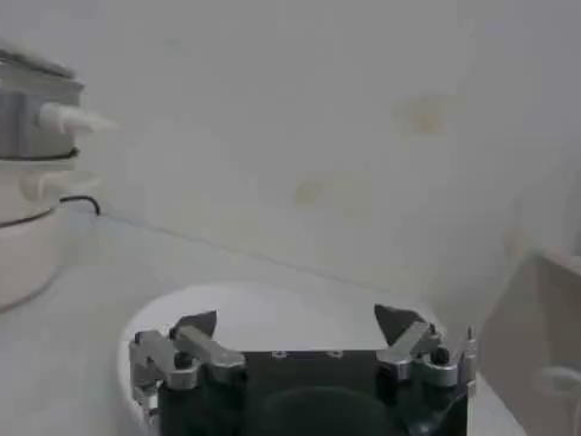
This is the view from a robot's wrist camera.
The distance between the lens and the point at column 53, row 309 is 38.0 centimetres.
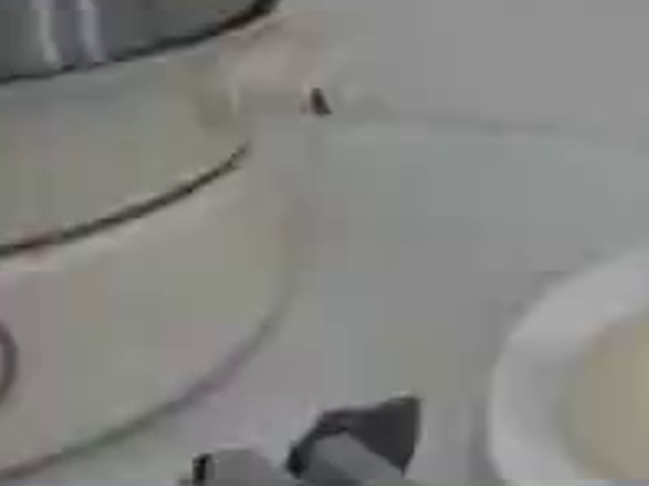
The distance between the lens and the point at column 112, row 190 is 40.7 centimetres.
